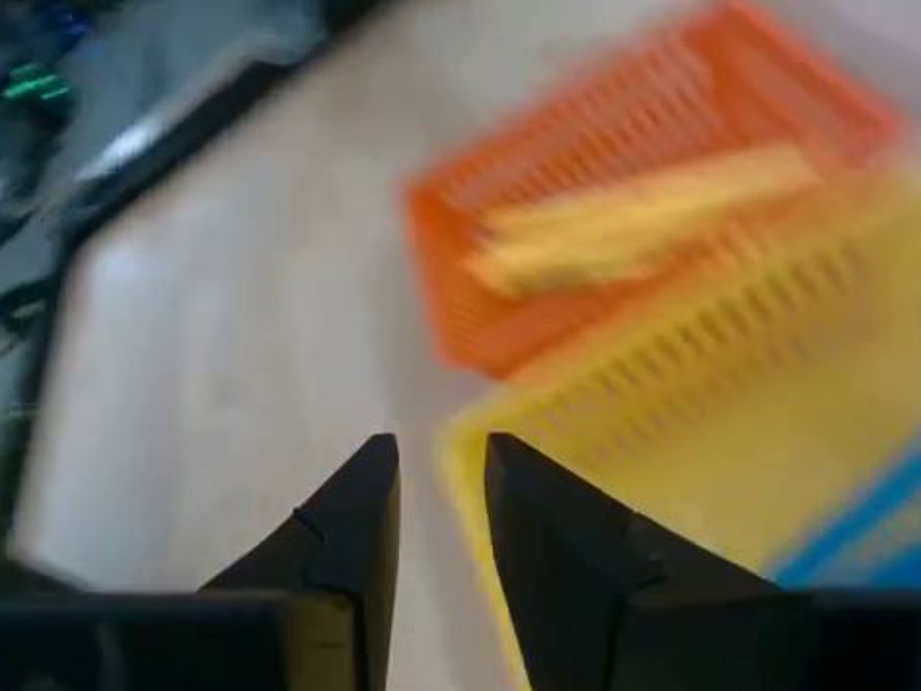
* **left/right shift for the orange tray at [715, 86]:** 13cm right
* **Up/down (gripper camera) from the tool axis to the orange tray at [715, 86]:** Up
* **left or right from the gripper to the yellow tray at [736, 409]:** Right
* **forward gripper travel left to the yellow tray at [736, 409]:** 10cm
